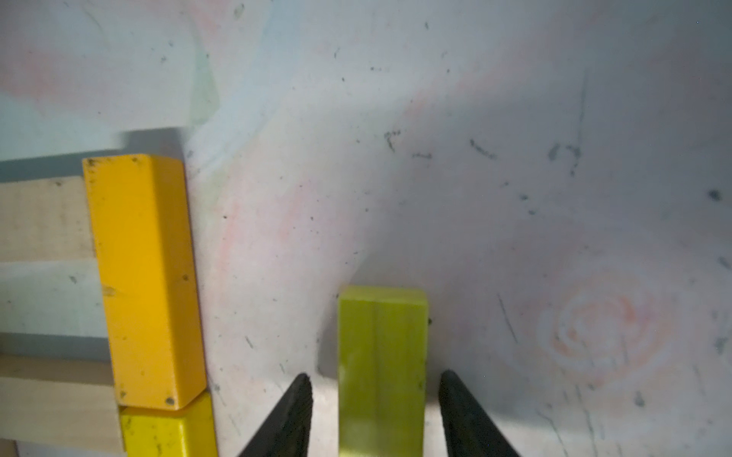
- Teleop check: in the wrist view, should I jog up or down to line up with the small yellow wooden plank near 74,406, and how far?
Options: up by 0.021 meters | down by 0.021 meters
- down by 0.021 meters
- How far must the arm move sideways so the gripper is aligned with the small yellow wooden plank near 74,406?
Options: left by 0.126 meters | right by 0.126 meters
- left by 0.126 meters
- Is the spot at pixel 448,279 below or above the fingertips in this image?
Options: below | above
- above
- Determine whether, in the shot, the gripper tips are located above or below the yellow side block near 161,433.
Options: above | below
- above
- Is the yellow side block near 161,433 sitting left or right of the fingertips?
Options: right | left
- left
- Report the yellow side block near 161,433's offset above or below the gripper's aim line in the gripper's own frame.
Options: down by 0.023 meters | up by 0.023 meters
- down by 0.023 meters
